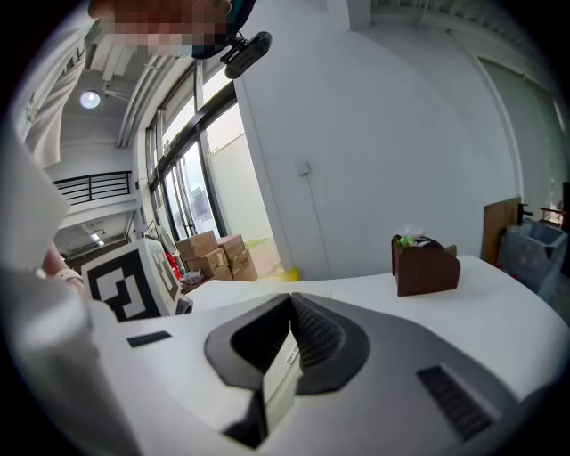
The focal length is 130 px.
<question>From this vantage point, how far off is the spot at 188,222? Use a full sentence.</question>
<answer>The image puts the spot at 188,222 at a depth of 2.02 meters.</answer>
<question>how far away is the spot at 229,125 from the camera in this shot
Use a full sentence.</question>
<answer>The image puts the spot at 229,125 at a depth of 1.36 meters.</answer>
<question>Distance of the spot at 221,244 from camera < 2 meters? True or false?</question>
<answer>true</answer>
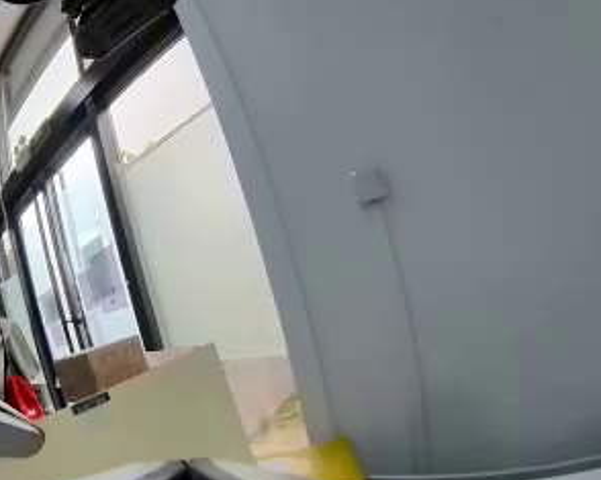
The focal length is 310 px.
<question>From this vantage point, how far off is the spot at 346,84? Use a full sentence.</question>
<answer>The image puts the spot at 346,84 at a depth of 0.94 meters.</answer>
<question>how far away is the spot at 191,131 from the camera in this shot
Use a full sentence.</question>
<answer>The image puts the spot at 191,131 at a depth of 1.50 meters.</answer>
<question>Distance of the spot at 375,307 from camera < 0.5 meters? True or false?</question>
<answer>false</answer>
